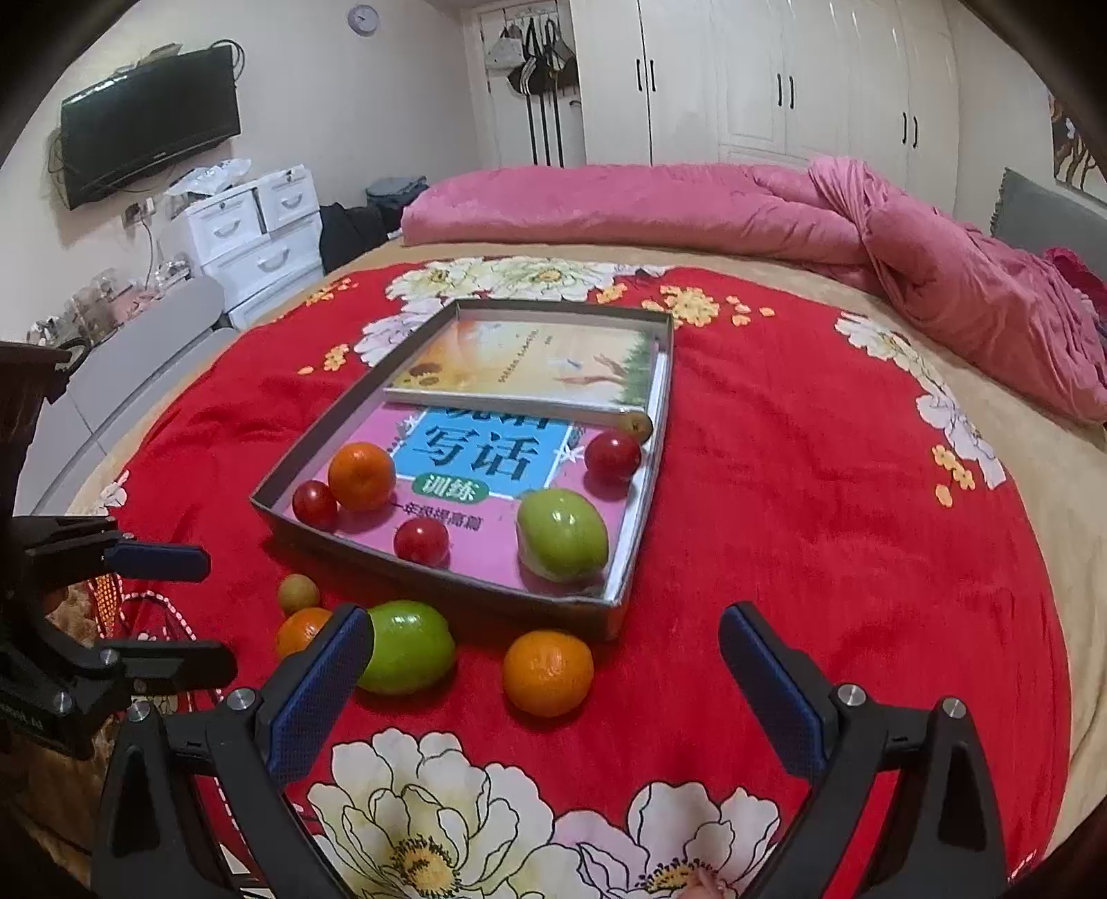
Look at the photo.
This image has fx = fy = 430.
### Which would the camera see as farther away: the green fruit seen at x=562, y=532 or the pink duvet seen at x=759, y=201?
The pink duvet

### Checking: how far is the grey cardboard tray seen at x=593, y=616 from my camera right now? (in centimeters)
16.7 cm

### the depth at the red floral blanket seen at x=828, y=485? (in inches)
9.1 in

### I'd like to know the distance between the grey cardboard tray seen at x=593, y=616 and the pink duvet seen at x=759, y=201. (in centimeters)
77.3 cm

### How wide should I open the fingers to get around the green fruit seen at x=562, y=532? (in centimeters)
4.1 cm

